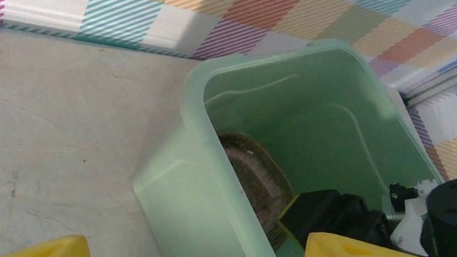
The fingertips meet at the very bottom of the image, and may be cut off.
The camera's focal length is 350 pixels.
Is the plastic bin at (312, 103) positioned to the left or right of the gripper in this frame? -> Right for the plastic bin at (312, 103).
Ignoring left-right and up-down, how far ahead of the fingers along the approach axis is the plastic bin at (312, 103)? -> About 12.7 inches, forward only.
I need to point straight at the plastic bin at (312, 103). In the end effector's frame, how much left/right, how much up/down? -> It's 5.7 inches to the right and 3.8 inches down.
